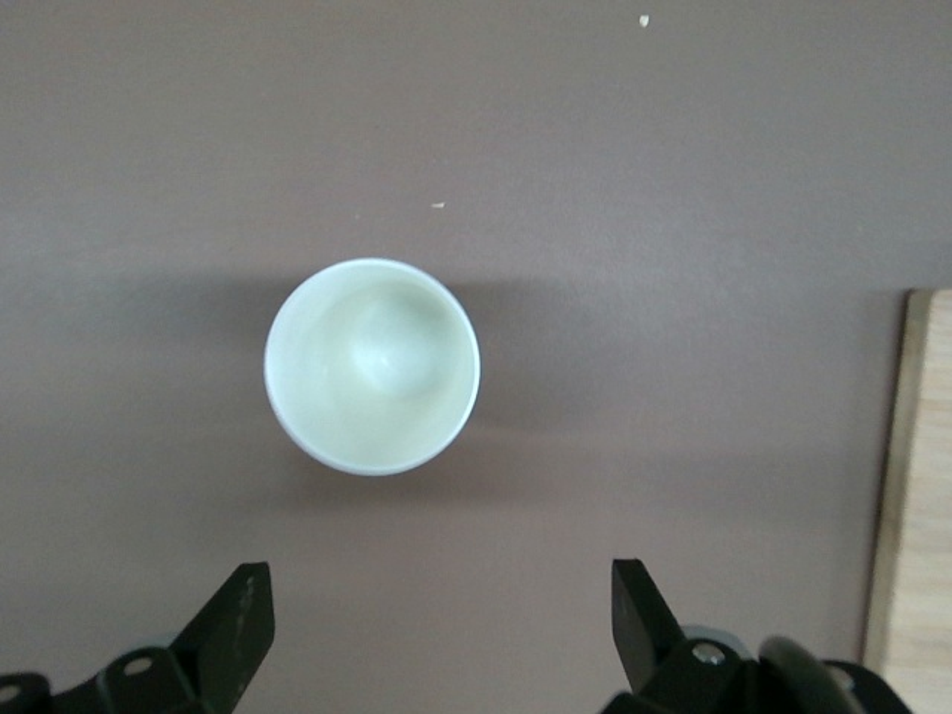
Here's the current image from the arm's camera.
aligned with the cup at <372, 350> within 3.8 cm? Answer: No.
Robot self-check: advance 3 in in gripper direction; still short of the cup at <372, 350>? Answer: Yes.
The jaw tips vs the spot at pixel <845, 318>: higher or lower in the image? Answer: Lower.
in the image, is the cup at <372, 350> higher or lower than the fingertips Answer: Higher.
